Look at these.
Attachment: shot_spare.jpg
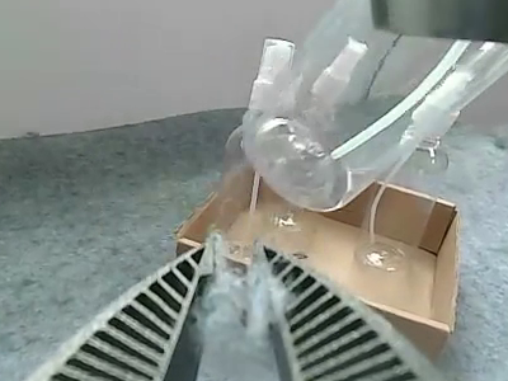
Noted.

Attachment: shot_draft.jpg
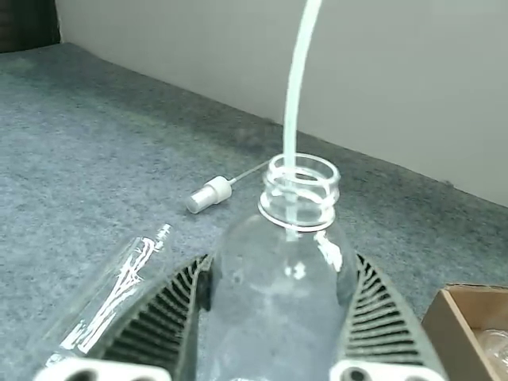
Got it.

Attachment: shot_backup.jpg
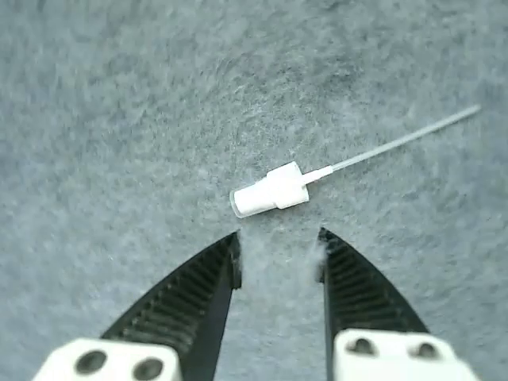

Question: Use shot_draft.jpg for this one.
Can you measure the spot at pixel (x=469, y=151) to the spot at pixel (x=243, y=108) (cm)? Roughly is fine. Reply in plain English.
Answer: The spot at pixel (x=469, y=151) and the spot at pixel (x=243, y=108) sit about 30 centimetres from each other.

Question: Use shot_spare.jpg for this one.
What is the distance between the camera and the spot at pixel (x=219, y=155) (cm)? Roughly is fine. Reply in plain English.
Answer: The camera is separated from the spot at pixel (x=219, y=155) by 52 centimetres.

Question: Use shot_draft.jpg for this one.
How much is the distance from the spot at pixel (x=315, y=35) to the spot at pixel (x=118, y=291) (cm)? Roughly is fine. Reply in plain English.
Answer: The distance from the spot at pixel (x=315, y=35) to the spot at pixel (x=118, y=291) is 36 centimetres.

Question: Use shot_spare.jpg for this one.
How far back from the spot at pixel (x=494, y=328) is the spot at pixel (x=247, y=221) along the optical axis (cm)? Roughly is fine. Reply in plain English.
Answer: Along the viewing axis, the spot at pixel (x=247, y=221) lies beyond the spot at pixel (x=494, y=328) by 6 centimetres.

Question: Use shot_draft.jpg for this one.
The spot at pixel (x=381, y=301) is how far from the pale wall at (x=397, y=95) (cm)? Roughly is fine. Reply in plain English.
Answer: The estimated distance from the spot at pixel (x=381, y=301) to the pale wall at (x=397, y=95) is 38 centimetres.

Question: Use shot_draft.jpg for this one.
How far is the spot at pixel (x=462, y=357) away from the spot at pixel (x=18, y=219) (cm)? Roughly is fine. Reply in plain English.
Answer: Measured in 3D, the distance from the spot at pixel (x=462, y=357) to the spot at pixel (x=18, y=219) is 33 centimetres.

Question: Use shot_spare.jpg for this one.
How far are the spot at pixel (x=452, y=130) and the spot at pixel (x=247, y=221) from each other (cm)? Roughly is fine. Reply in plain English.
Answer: The segment joining the spot at pixel (x=452, y=130) and the spot at pixel (x=247, y=221) has a length of 36 centimetres.

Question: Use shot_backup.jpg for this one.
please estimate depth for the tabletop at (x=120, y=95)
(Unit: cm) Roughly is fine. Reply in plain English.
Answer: Seen from the camera, the tabletop at (x=120, y=95) lies at a depth of 20 centimetres.

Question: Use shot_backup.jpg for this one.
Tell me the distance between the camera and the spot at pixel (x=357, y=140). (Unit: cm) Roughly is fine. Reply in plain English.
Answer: The camera sees the spot at pixel (x=357, y=140) at a depth of 20 centimetres.

